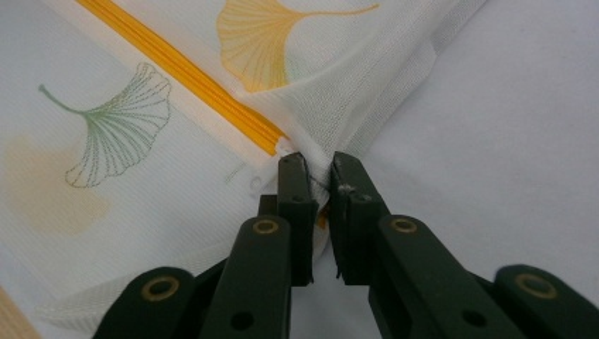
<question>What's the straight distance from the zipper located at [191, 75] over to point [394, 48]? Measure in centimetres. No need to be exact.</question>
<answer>I get 8 cm.</answer>
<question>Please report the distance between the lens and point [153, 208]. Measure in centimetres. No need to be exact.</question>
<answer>12 cm, roughly.</answer>
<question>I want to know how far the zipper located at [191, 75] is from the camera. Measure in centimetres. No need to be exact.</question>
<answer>13 cm.</answer>
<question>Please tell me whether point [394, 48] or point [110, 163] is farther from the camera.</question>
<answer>Point [110, 163] is farther.</answer>
